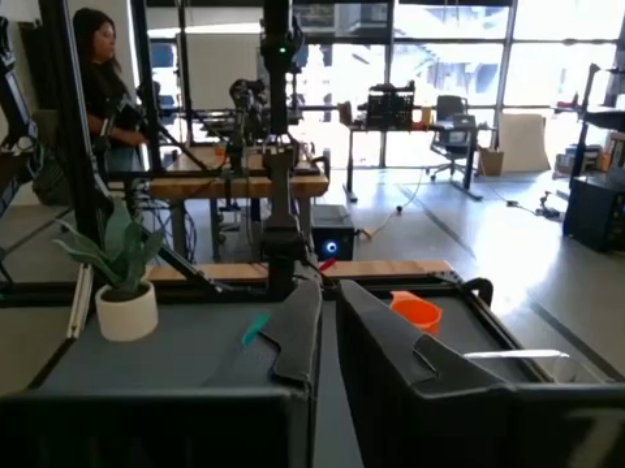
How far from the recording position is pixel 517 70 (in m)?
4.49

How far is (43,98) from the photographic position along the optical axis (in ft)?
11.18

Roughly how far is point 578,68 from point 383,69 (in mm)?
2101

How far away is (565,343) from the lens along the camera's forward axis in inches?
82.89

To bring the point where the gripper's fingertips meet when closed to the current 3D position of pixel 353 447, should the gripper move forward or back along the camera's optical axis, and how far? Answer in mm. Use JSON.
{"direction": "forward", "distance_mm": 392}

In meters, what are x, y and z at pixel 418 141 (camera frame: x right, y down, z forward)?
(1.152, -1.016, 4.648)

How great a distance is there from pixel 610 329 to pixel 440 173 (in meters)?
2.97

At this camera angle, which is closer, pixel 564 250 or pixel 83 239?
pixel 83 239

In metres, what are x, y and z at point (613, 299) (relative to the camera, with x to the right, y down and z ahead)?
(1.763, 0.385, 2.515)

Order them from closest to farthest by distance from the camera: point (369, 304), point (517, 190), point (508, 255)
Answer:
point (369, 304), point (508, 255), point (517, 190)

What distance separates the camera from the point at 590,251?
315.3cm

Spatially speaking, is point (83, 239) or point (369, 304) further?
point (83, 239)

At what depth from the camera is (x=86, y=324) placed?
0.72 metres

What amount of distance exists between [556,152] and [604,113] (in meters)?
1.39

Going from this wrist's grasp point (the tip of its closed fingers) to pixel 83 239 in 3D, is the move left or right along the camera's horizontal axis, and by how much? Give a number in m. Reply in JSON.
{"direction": "left", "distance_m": 0.356}

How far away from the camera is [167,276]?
2.867ft

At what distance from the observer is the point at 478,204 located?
13.563 feet

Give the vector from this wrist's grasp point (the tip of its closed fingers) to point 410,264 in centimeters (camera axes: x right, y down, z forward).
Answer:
(21.3, 5.0, 84.7)

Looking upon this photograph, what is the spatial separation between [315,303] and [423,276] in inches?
32.93

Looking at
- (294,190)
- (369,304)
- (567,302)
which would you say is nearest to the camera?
(369,304)

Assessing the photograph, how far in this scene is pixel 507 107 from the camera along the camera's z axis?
461.9 cm

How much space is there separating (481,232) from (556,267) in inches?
27.12

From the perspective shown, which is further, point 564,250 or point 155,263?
point 564,250

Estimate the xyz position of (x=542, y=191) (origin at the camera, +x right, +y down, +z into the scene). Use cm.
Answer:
(239.9, -44.3, 448.0)

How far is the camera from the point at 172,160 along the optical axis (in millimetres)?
1950

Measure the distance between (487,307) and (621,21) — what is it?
5.15 m

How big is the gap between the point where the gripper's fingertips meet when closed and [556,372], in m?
0.56
